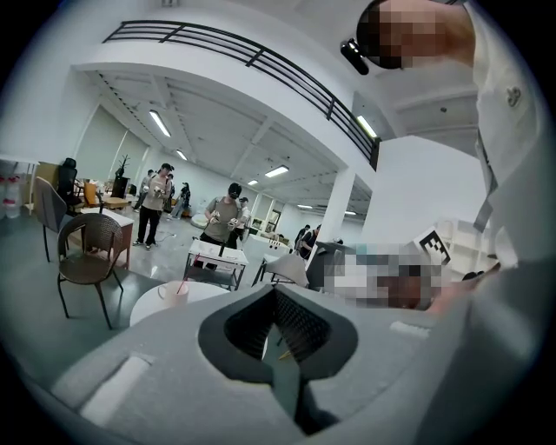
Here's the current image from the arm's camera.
**Question:** depth from camera for pixel 317,263
**Answer:** 4.8 ft

**Question:** Depth estimate for pixel 259,243, please.
**Answer:** 14.4 ft

**Question:** Between pixel 254,149 and the cup located at 174,293, which is at greater depth?
**Answer:** pixel 254,149

